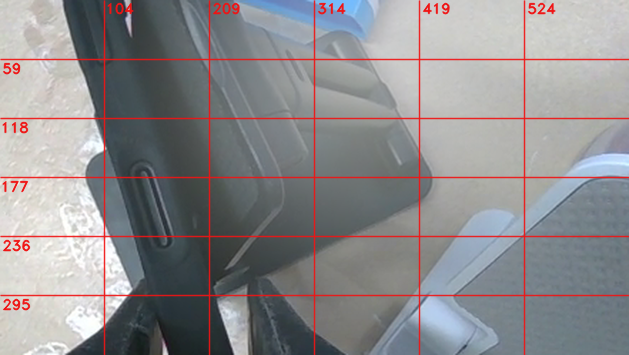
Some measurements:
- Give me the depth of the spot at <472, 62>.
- roughly 0.238 m
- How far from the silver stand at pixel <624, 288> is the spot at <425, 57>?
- roughly 0.133 m
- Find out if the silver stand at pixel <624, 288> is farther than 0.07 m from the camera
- yes
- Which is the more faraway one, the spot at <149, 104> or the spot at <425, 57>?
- the spot at <425, 57>
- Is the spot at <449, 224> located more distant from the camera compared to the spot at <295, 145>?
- yes
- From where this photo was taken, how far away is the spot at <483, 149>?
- roughly 0.232 m
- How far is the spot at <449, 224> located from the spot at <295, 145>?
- roughly 0.122 m
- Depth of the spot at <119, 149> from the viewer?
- roughly 0.118 m
